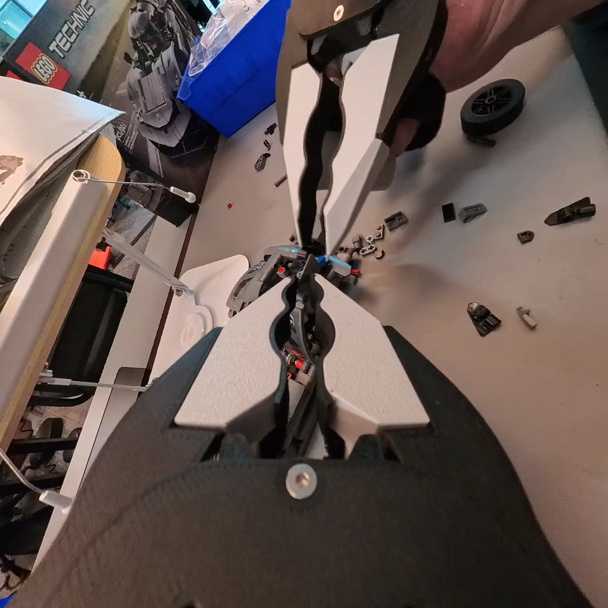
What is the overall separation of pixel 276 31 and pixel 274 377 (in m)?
0.505

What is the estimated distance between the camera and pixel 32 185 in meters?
0.199

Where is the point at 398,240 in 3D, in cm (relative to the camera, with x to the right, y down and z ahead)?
(8.6, -5.8, 23.2)

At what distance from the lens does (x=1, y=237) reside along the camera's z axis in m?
0.190

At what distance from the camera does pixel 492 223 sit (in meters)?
0.192

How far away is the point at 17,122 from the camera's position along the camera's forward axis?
0.764 feet

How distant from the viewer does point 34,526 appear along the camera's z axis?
1218 mm

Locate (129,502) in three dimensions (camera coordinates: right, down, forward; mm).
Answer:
(-34, 38, 49)

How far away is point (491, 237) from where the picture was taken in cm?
18.9

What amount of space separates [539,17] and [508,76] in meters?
0.098

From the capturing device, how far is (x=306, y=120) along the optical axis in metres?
0.146

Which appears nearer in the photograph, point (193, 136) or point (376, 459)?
point (376, 459)

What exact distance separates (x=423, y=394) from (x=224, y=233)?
394 millimetres

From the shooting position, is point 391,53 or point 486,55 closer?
point 391,53

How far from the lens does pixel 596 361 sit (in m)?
0.140

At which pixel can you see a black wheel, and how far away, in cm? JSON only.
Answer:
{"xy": [491, 105], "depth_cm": 21.1}

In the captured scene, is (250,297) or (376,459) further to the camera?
(250,297)

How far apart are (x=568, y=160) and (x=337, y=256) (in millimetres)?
173
